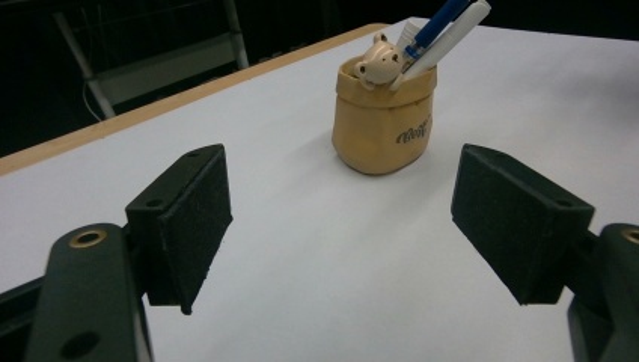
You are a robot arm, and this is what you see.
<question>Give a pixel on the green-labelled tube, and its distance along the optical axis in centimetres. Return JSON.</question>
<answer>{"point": null, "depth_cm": null}</answer>
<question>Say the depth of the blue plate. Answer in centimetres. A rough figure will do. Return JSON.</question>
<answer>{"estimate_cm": null}</answer>
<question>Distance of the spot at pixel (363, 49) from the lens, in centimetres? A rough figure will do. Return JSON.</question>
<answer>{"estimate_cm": 54}</answer>
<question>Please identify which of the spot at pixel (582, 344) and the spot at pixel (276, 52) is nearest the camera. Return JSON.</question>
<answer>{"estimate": "spot at pixel (582, 344)"}</answer>
